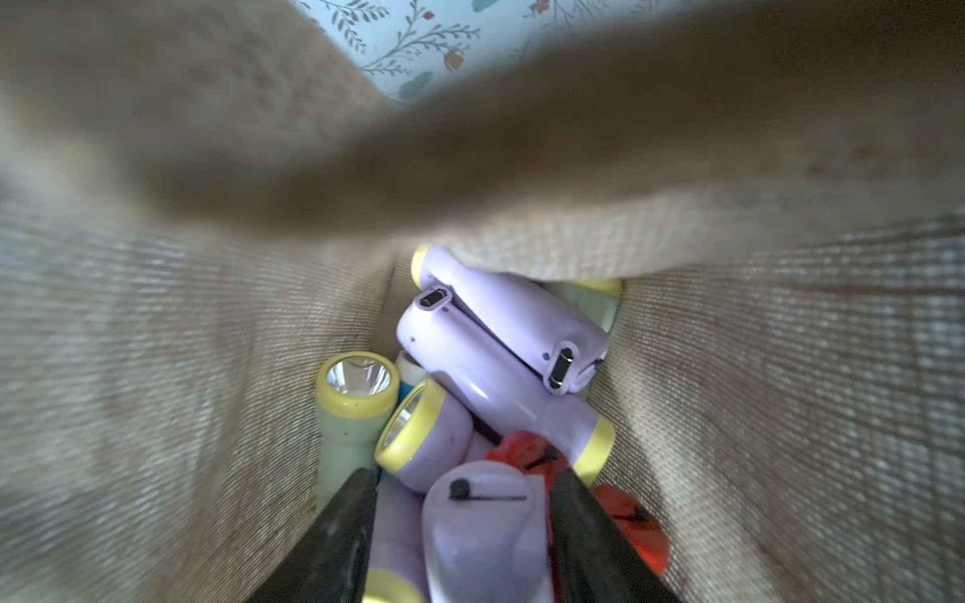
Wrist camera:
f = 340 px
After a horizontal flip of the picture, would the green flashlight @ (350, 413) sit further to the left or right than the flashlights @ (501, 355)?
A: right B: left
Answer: A
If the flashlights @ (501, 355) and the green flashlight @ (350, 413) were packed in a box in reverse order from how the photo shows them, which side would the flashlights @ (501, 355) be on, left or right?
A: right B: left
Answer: B
